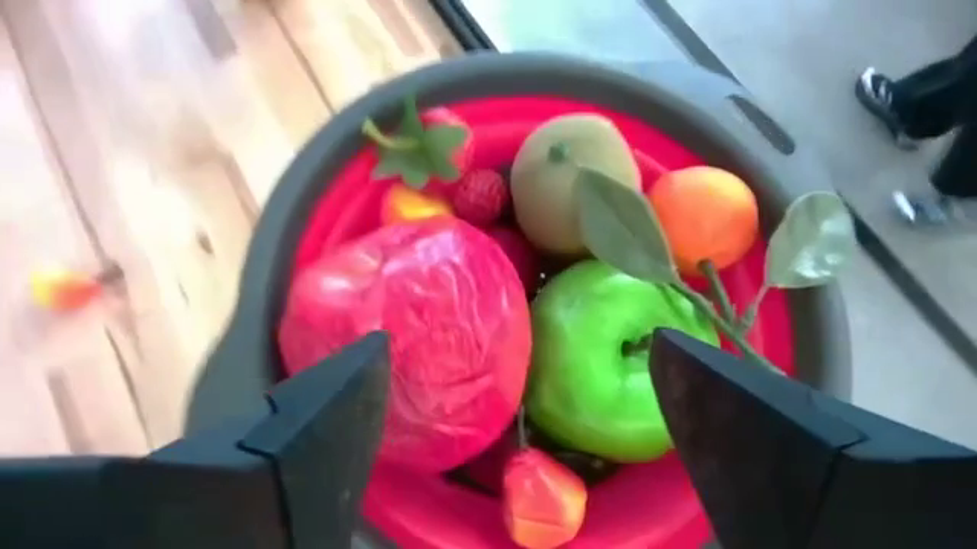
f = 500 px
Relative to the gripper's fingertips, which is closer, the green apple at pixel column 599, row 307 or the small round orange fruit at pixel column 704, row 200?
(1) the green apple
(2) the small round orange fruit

(1)

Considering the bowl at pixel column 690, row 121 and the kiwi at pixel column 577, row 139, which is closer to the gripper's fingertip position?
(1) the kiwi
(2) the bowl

(1)

